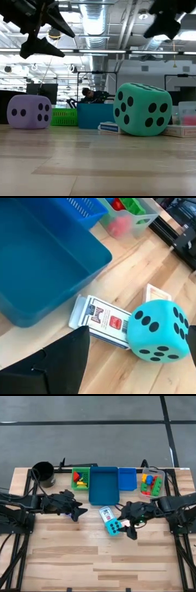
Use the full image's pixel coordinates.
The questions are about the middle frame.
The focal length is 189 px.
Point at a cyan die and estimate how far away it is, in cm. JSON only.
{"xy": [158, 330], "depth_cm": 27.0}
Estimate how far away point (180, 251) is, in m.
0.577
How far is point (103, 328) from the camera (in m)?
0.304
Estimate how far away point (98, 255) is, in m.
0.347
